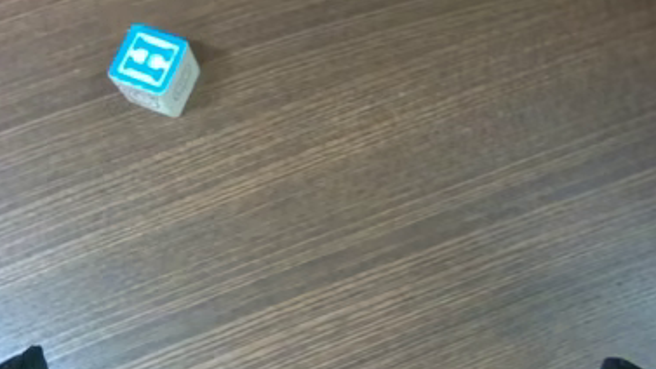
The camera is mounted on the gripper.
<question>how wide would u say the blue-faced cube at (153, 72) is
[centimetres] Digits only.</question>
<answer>4.0</answer>
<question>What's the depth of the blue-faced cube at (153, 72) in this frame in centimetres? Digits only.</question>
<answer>27.1</answer>
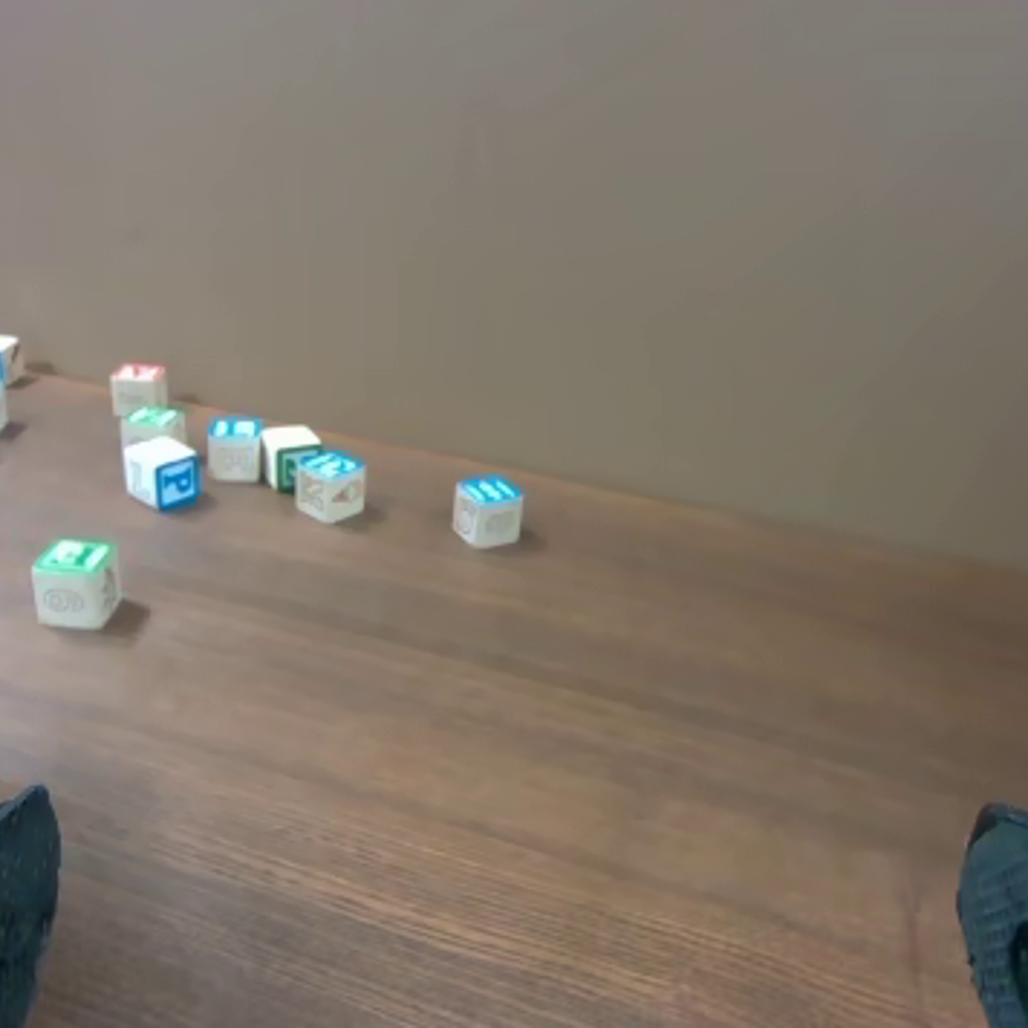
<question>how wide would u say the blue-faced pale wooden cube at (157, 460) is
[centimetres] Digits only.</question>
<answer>4.1</answer>
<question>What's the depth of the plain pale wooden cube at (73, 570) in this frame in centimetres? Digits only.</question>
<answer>42.4</answer>
